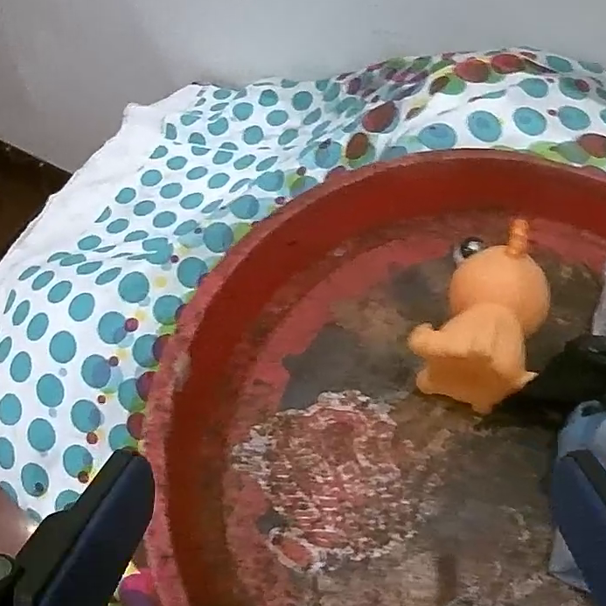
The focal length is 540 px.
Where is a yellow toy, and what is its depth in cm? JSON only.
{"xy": [498, 292], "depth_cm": 21.9}
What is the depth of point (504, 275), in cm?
22.0
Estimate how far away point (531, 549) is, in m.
0.200
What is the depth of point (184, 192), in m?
0.523
